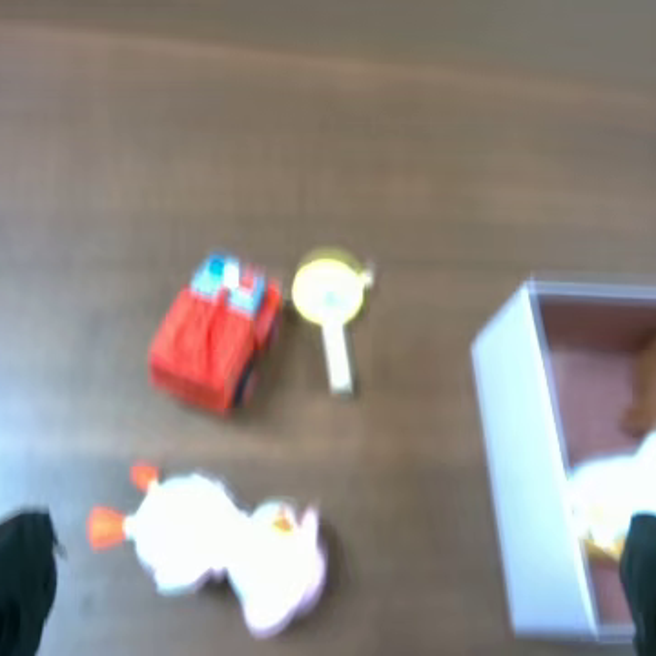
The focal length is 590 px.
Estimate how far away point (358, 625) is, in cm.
34.3
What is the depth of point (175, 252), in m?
0.430
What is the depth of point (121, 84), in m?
0.490
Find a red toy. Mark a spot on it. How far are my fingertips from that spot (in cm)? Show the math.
Where the fingertips would meet: at (336, 538), depth: about 9.5 cm
Red toy: at (217, 330), depth: about 33.6 cm
Forward = object depth - fingertip depth = 33.6 - 9.5 = 24.1 cm
Right of the fingertips: about -7.0 cm
Down from the fingertips: about -3.3 cm
Distance = sqrt(forward^2 + right^2 + down^2) = sqrt(24.1^2 + (-7.0)^2 + (-3.3)^2) = 25.3 cm
